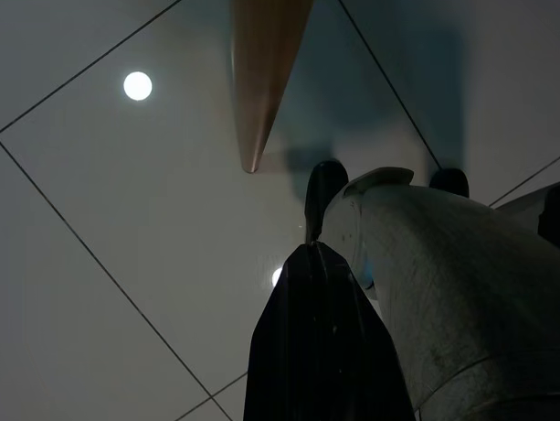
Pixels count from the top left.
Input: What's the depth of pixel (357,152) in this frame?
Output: 60.5 cm
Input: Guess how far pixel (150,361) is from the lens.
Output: 68.0 cm
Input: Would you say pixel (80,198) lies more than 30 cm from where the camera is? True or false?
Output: true
